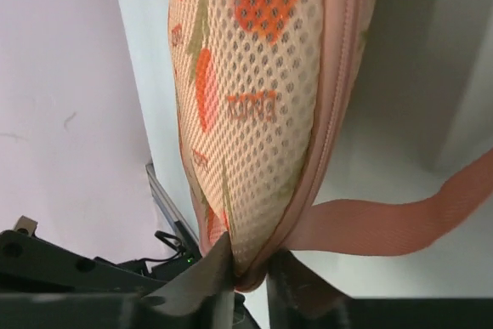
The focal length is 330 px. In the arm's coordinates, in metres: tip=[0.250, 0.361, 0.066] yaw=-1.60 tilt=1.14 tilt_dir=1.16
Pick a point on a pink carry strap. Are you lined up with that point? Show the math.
Pink carry strap: pixel (420, 218)
Going straight down, the gripper lands at: (336, 204)
Offset right in the image ≈ 0.045 m
Offset up in the image ≈ 0.020 m (measured parallel to the ground, though from here the point appears below the landing spot)
Image right, in the arm's axes = (cos(yaw), sin(yaw)) = (cos(-1.60), sin(-1.60)) = (-0.029, -1.000)
Image up, in the arm's axes = (-sin(yaw), cos(yaw)) = (1.000, -0.029)
Move = offset right × image right + offset up × image up = 0.045 × (-0.029, -1.000) + 0.020 × (1.000, -0.029) = (0.019, -0.046) m
Target = tip + move = (0.250, 0.361) + (0.019, -0.046) = (0.269, 0.315) m
Distance to move = √(0.019² + (-0.046)²) = 0.050 m
Lined up (within 0.02 m)? 0.050 ≥ 0.02, so no
